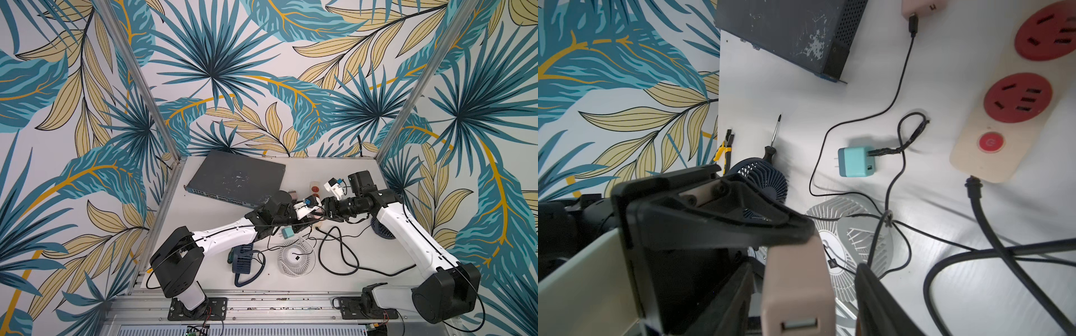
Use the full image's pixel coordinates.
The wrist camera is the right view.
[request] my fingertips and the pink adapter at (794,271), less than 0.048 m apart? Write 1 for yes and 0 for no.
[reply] 1
